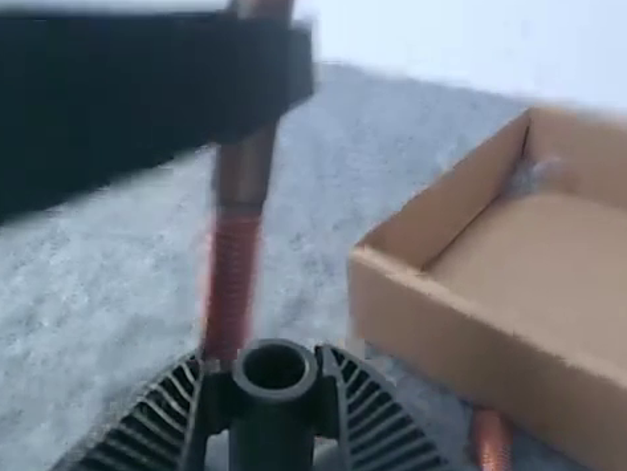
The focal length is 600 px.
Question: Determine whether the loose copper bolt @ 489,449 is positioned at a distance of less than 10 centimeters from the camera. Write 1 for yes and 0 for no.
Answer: 0

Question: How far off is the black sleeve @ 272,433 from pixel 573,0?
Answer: 32.7 centimeters

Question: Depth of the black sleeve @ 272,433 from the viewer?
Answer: 11.9 centimeters

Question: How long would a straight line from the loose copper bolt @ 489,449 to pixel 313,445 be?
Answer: 6.9 centimeters

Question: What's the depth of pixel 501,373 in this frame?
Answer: 18.1 centimeters

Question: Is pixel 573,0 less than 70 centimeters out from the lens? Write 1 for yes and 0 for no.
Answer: 1

